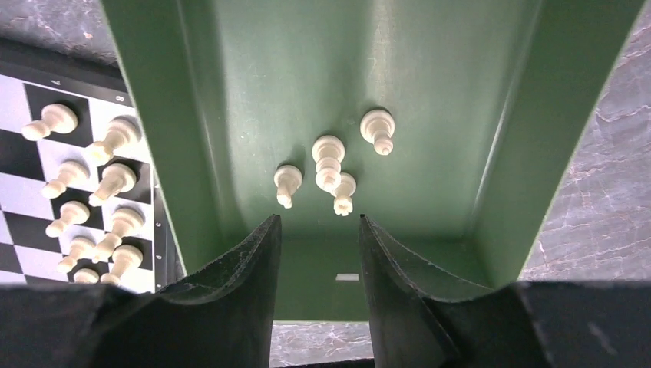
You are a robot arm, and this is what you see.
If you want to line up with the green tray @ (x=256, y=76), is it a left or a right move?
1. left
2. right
1
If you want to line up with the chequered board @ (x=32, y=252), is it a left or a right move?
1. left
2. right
1
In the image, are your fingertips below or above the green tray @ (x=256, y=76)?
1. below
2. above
1
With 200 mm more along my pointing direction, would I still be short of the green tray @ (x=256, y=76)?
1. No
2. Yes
1
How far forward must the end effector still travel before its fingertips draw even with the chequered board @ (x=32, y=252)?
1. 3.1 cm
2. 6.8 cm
1
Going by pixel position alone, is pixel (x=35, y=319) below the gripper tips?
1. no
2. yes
2
